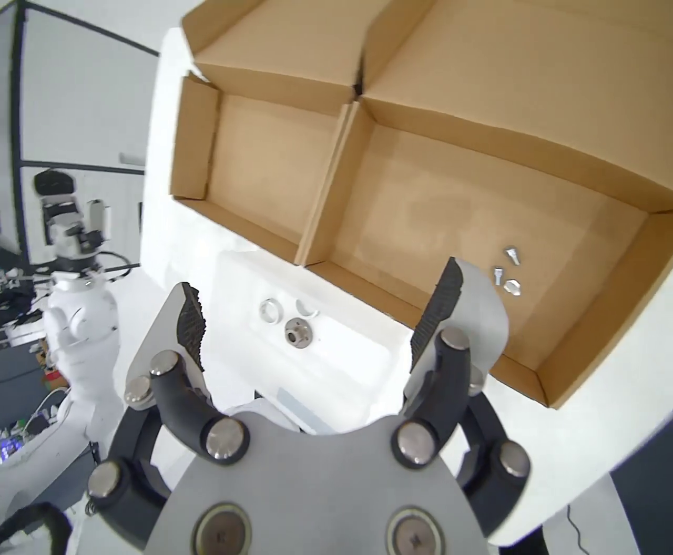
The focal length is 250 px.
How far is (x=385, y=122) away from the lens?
31.1 cm

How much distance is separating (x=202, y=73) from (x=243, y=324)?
1.533 feet

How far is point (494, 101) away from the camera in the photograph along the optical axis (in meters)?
0.217

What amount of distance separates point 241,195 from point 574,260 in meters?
0.493

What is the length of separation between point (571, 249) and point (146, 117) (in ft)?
3.453

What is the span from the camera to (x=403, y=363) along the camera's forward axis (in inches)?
14.50

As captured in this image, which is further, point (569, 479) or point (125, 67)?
point (125, 67)

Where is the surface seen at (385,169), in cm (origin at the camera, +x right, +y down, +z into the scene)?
(8.4, -13.2, 33.3)

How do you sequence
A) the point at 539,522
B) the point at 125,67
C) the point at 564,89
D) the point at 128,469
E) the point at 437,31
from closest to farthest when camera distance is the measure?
1. the point at 128,469
2. the point at 564,89
3. the point at 437,31
4. the point at 539,522
5. the point at 125,67

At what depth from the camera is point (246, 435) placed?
0.188 feet

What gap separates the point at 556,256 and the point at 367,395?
12.85 inches

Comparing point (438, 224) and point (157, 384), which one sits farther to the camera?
point (438, 224)

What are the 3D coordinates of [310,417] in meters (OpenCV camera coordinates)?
(-0.017, 0.226, 0.381)

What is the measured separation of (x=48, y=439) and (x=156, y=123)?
0.693 m

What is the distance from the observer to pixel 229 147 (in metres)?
0.467

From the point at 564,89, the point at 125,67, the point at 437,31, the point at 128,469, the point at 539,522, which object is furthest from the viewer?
the point at 125,67

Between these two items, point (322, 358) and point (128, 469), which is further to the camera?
point (322, 358)

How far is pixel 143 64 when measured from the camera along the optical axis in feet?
2.291

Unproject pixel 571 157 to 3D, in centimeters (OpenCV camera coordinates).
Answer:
(21.8, -9.7, 20.0)

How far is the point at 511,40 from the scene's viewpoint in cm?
22.7

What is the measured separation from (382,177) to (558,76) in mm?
199

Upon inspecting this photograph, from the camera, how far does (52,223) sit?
1.193 feet

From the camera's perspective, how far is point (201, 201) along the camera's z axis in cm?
50.3
